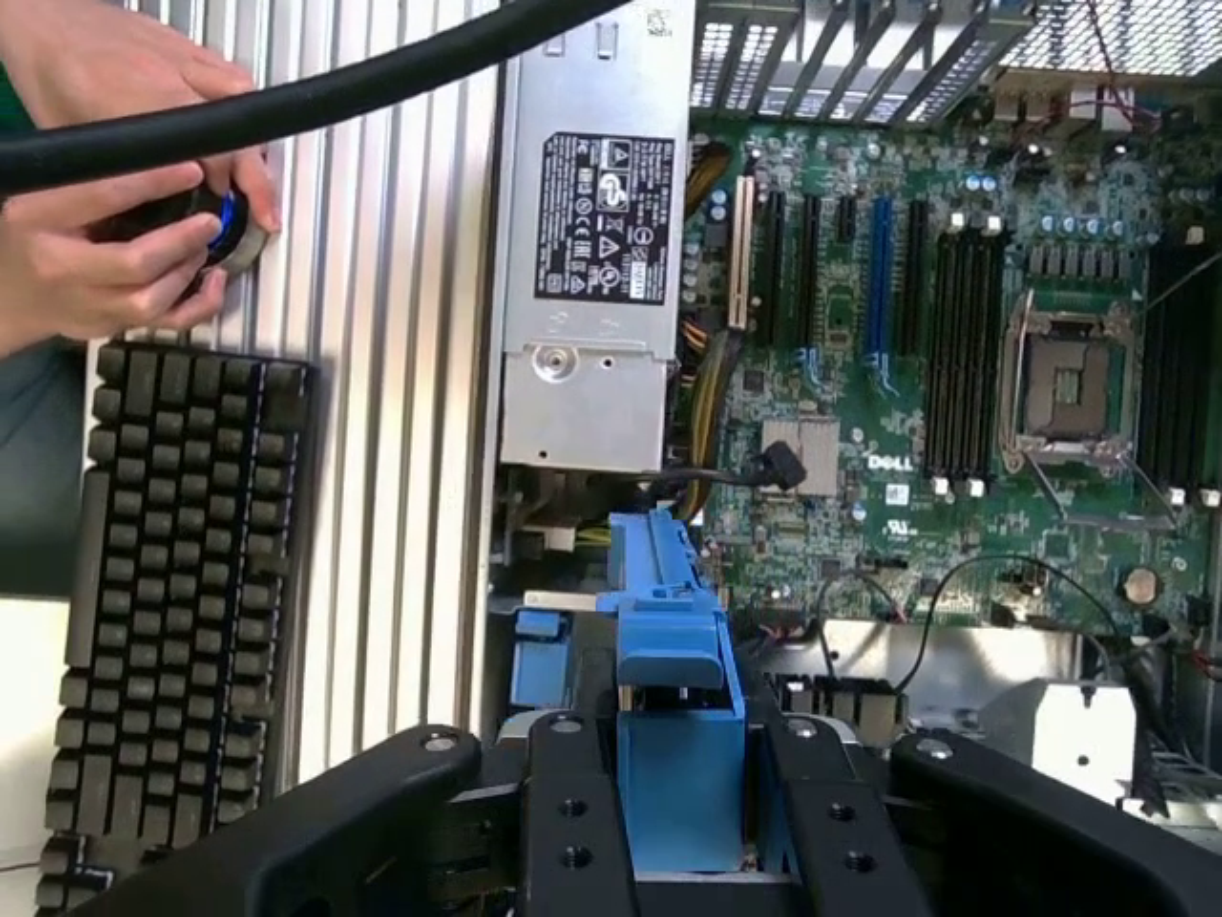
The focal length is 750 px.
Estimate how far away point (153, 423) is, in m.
0.435
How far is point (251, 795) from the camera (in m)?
0.437
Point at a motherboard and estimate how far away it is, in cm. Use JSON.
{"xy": [982, 348], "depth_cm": 43.7}
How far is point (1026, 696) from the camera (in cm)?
37.7
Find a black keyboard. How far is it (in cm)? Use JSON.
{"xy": [197, 440], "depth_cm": 43.4}
